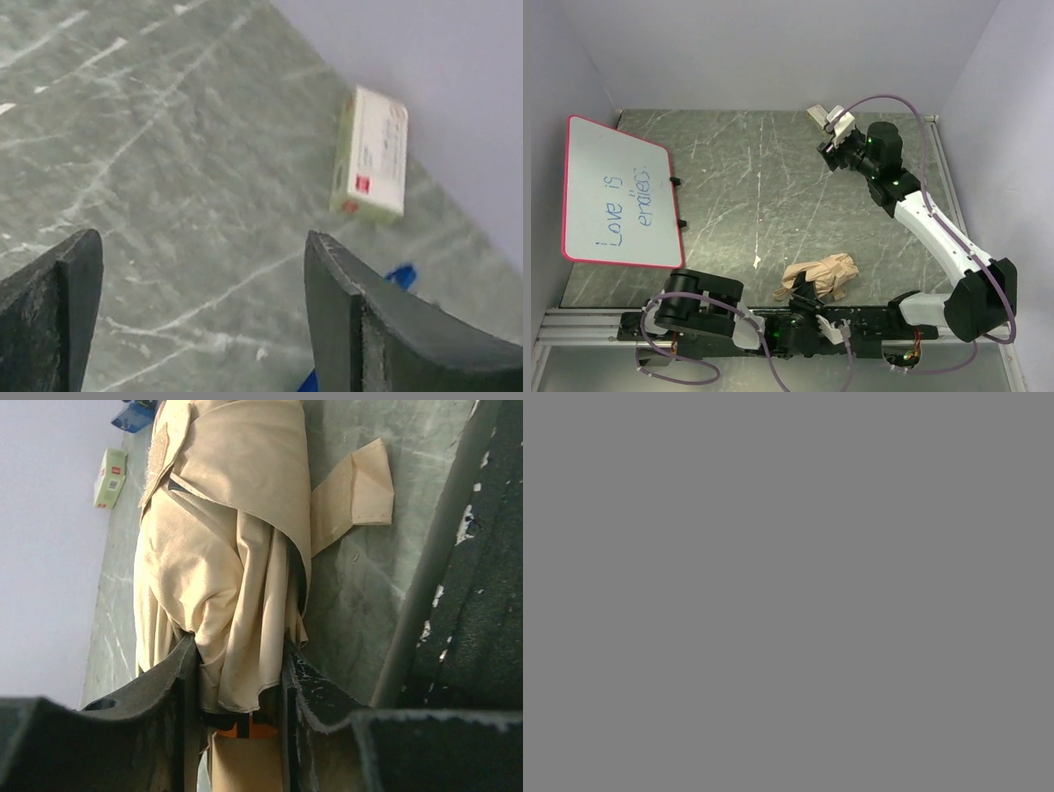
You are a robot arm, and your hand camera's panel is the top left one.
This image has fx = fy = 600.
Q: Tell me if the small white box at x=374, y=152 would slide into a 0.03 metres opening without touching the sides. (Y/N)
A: N.
